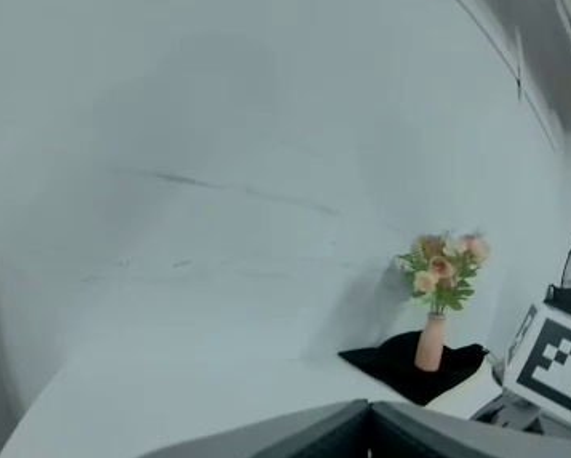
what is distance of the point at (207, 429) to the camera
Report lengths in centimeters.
23.9 centimeters
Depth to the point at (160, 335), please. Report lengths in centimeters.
38.7 centimeters
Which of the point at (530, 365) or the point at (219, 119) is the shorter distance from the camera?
The point at (530, 365)
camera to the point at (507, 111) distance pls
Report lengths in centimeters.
81.0 centimeters
